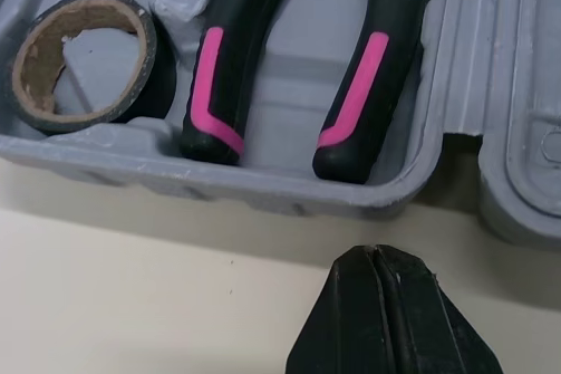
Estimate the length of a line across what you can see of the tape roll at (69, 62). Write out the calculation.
Real span ~ 4.0 cm
Opposite edges: (11, 72), (170, 47)
Apparent span = sqrt((170 - 11)**2 + (72 - 47)**2) = 161 px
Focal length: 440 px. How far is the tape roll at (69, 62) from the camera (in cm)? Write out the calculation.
Depth = focal length * real span / apparent span = 440 * 4.0 / 161 = 10.9 cm
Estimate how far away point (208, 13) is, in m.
0.111
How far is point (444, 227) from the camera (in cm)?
10.2
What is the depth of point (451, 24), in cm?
9.6
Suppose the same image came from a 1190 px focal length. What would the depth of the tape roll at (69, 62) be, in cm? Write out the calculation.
Depth = focal length * real span / apparent span = 1190 * 4.0 / 161 = 29.6 cm
